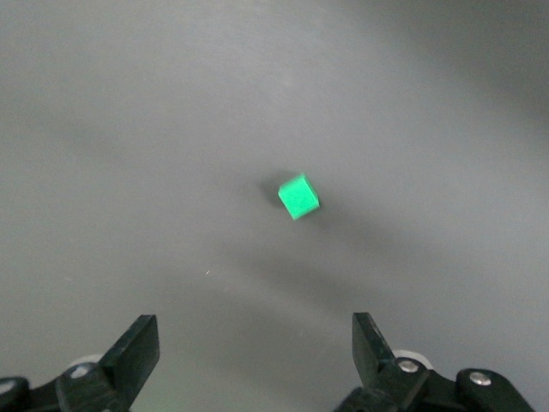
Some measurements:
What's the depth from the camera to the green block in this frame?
39.7 cm

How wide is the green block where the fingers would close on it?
3.9 cm

